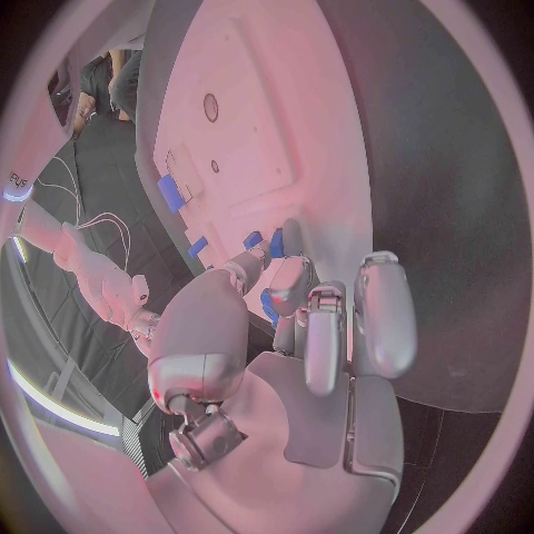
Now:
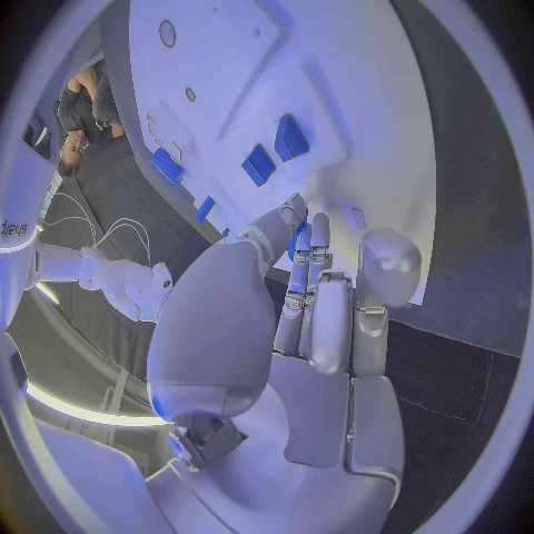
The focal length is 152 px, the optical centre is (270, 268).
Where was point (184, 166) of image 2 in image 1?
[188, 203]
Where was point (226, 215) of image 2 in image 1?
[215, 256]
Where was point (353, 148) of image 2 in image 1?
[320, 261]
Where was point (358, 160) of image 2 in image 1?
[322, 268]
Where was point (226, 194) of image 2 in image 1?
[220, 243]
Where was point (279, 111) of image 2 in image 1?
[279, 222]
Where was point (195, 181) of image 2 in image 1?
[193, 217]
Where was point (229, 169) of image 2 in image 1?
[229, 230]
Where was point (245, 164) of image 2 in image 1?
[246, 244]
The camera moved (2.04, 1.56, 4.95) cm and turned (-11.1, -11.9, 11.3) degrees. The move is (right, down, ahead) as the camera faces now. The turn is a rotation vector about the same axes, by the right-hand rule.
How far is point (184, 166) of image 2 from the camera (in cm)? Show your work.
Same point in image 1: (188, 203)
Lens distortion: too large to triangulate
Depth by eye ≈ 22.2 cm
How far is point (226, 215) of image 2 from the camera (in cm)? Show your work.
Same point in image 1: (215, 256)
Lens distortion: too large to triangulate
Depth by eye ≈ 24.9 cm
